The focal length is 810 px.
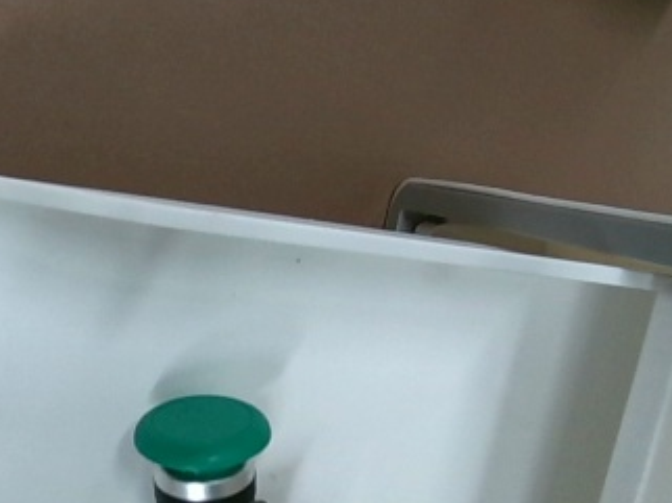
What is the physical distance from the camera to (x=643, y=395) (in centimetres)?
21.6

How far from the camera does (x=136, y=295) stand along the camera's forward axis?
234mm

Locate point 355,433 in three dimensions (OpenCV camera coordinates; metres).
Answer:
(0.006, 0.060, 0.268)

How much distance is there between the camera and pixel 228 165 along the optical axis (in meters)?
0.315

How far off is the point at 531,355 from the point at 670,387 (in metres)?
0.070

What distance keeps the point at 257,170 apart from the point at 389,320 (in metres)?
0.091

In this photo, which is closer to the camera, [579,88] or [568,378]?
[568,378]

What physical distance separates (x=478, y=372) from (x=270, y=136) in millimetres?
121

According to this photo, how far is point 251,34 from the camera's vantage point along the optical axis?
308mm

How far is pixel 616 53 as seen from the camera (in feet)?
1.211

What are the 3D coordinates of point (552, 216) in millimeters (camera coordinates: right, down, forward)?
(64, -10, 251)

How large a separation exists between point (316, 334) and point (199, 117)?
10.3cm

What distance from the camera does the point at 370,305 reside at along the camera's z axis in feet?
0.860

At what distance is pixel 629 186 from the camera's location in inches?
15.22

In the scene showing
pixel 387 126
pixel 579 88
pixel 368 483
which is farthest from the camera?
pixel 579 88

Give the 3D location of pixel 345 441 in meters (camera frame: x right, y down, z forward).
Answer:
(0.003, 0.063, 0.267)

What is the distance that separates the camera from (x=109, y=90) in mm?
292

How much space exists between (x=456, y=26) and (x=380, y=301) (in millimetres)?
136

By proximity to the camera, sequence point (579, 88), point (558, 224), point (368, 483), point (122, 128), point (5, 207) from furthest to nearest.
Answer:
point (579, 88) → point (122, 128) → point (368, 483) → point (558, 224) → point (5, 207)

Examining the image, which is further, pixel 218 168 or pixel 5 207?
pixel 218 168

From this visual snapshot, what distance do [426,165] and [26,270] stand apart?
7.16 inches

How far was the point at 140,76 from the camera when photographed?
0.295m

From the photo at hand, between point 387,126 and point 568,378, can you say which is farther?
point 387,126
